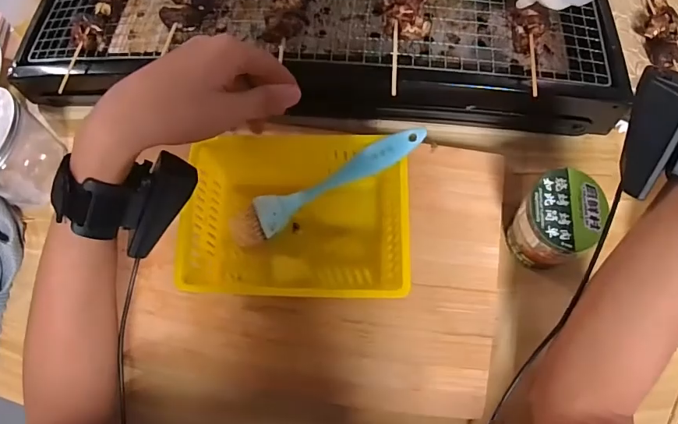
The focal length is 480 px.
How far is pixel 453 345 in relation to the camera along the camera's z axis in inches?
13.49

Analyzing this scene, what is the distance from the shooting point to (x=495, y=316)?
352 mm

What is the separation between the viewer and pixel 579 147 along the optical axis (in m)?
0.406

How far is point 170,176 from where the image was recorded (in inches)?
11.39

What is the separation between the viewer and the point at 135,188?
278mm

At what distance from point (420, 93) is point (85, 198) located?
29.9 centimetres

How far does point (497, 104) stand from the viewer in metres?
0.408

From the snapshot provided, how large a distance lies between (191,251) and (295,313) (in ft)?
0.290

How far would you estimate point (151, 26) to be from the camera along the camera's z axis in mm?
465

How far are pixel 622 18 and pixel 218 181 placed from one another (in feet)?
1.438

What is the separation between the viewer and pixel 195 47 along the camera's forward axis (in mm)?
264

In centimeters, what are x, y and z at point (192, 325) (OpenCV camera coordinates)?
(-11.4, 8.8, 35.0)

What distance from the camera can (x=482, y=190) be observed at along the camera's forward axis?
1.227ft

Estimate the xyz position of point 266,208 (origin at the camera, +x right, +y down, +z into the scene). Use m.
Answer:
(-0.054, -0.002, 0.355)

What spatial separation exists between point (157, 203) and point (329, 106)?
193 millimetres

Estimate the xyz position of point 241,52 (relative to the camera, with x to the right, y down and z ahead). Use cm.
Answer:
(-6.2, -9.6, 27.9)
